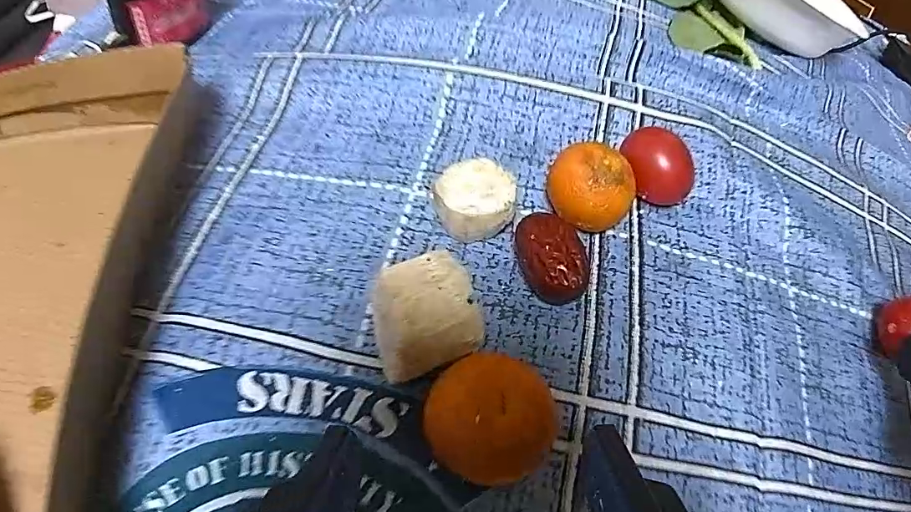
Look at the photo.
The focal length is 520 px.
Q1. If this photo were printed mirror-reversed across a two-page spread, which page would the tomato seen at (659, 166) be on, right or left?
A1. left

Q2. Which side of the tomato seen at (659, 166), right or left, should a spoon go if it must sit between the tomato seen at (659, 166) and the mandarin seen at (491, 417) in the picture?
A2. left

Q3. If a ripple spread out evenly in all directions from the camera, which object would it pass second, the mandarin seen at (491, 417) or the tomato seen at (659, 166)?
A3. the tomato

Q4. If this photo were flipped upside down, would the mandarin seen at (491, 417) appear below the tomato seen at (659, 166)?
A4. no

Q5. Would the tomato seen at (659, 166) need a longer hook than the mandarin seen at (491, 417) to pull it in to the camera?
A5. yes

